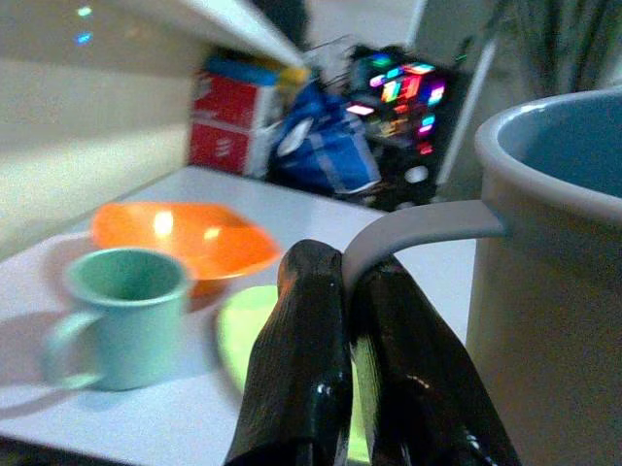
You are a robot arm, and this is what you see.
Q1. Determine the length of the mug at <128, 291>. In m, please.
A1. approximately 0.104 metres

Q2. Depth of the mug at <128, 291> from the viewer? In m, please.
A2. approximately 0.312 metres

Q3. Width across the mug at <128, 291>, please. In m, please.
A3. approximately 0.072 metres

